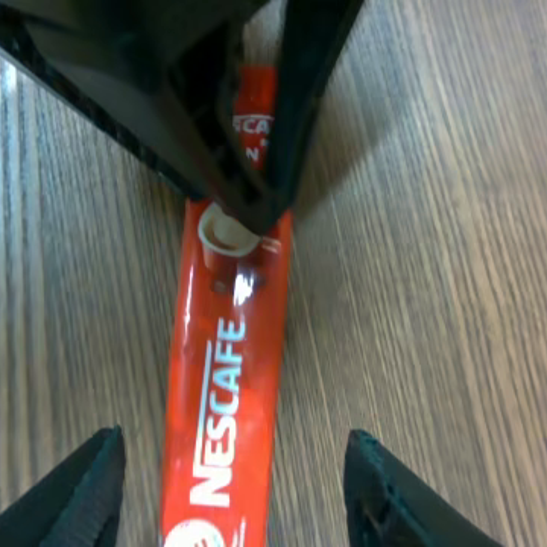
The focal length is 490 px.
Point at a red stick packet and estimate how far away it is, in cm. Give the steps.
Pixel: (230, 319)
Endpoints: (170, 372), (279, 382)
Apparent size = sqrt((279 - 170)**2 + (382 - 372)**2) = 109 px
Real size ~ 2.9 cm
Distance = focal length * real size / apparent size = 490 * 2.9 / 109 = 13.0 cm
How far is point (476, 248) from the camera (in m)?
0.158
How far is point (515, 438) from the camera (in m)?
0.149
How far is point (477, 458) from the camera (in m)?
0.146
